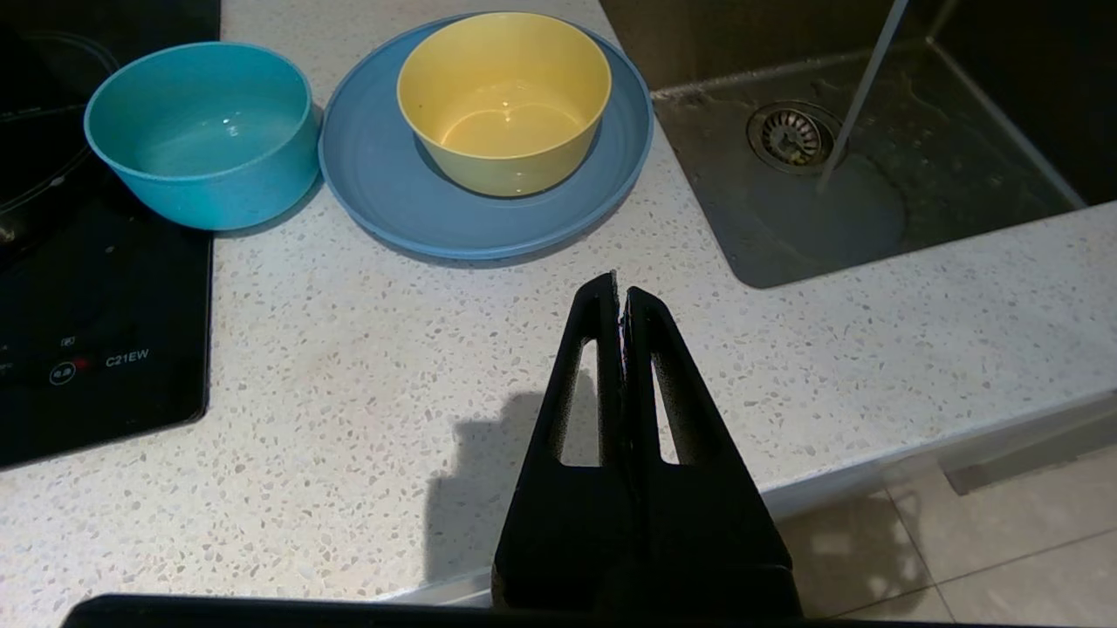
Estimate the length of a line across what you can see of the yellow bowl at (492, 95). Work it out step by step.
True span ≈ 11.6 cm
Edges: (405, 61), (592, 135)
Span in pixels = √((592 − 405)² + (135 − 61)²) = 201 px
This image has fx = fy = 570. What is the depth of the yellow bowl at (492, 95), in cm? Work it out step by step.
Distance = focal length × true span ÷ span in pixels = 570 × 11.6 ÷ 201 = 32.9 cm
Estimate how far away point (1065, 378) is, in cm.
28.2
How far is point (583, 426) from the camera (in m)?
0.273
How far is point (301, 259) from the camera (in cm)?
32.4
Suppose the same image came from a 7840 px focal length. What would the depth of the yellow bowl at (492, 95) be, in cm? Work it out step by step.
Distance = focal length × true span ÷ span in pixels = 7840 × 11.6 ÷ 201 = 452.5 cm
